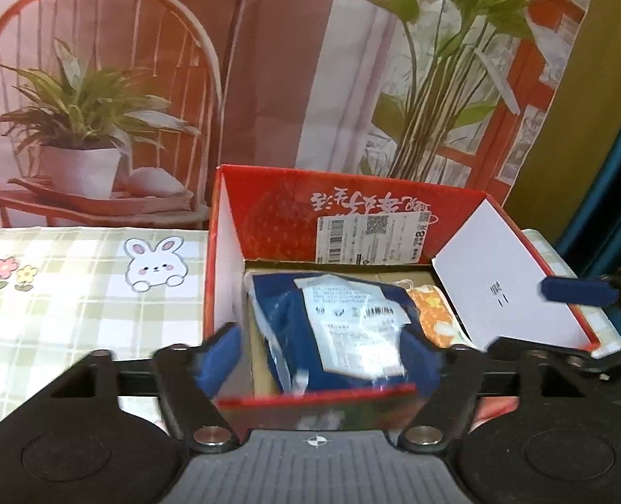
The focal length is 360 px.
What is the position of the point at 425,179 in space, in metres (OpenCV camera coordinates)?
(0.180, -0.114, 0.535)

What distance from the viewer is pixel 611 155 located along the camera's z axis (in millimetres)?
532

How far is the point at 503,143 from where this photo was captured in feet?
1.65

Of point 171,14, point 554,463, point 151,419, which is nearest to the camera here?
point 554,463

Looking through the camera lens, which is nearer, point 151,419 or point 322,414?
point 322,414

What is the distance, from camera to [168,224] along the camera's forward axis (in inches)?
20.95

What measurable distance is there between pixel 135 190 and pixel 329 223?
1.019 ft

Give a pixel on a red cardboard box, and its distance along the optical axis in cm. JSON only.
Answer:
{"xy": [286, 218], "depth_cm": 35.7}

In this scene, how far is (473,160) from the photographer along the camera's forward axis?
51.7 cm

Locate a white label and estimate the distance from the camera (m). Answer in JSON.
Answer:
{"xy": [339, 328], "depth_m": 0.266}

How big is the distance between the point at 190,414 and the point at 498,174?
24.01 inches

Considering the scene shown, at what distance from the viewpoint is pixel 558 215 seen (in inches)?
26.04

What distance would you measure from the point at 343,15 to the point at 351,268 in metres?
0.31

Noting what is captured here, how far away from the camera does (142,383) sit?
8.3cm

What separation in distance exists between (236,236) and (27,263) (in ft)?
0.87

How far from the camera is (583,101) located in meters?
0.48

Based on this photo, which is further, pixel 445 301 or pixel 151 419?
pixel 445 301

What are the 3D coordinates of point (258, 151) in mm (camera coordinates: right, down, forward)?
(-74, -140, 485)

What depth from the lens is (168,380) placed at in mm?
80
